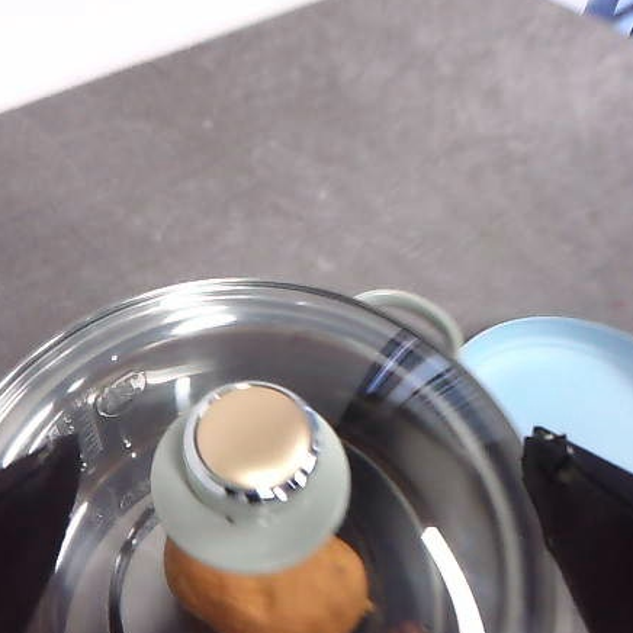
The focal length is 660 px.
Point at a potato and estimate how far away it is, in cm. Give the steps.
Position in the image: (296, 611)
Edges: (179, 599), (368, 596)
Size in pixels = √((368 − 179)² + (599 − 596)²) = 189 px
True size ≈ 8.4 cm
Depth = focal length × true size / size in pixels = 660 × 8.4 / 189 = 29.3 cm
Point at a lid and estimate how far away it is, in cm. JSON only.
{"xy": [437, 521], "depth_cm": 31.2}
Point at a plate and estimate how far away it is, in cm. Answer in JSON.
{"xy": [582, 379], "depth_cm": 48.7}
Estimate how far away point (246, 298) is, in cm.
34.1
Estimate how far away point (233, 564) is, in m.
0.222
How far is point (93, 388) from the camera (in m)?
0.310
